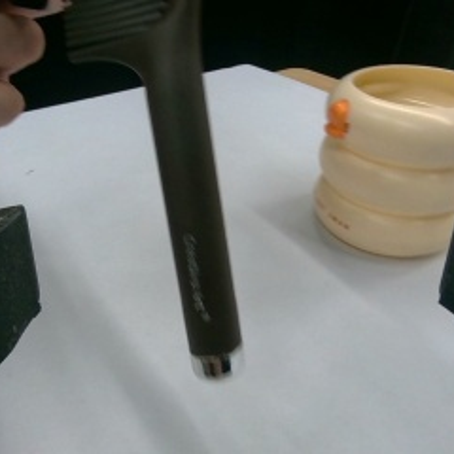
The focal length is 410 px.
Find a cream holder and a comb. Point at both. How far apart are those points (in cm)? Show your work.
Cream holder: at (417, 118), depth: about 21.1 cm
Comb: at (139, 33), depth: about 12.0 cm
Difference in the image plane: about 12.8 cm
Depth difference = 21.1 - 12.0 = 9.1 cm
Straight-line distance = sqrt(difference in the image plane^2 + depth difference^2) = sqrt(12.8^2 + 9.1^2) = 15.7 cm
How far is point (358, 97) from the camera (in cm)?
23.1
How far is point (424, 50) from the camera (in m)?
1.327
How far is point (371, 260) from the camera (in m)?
0.270
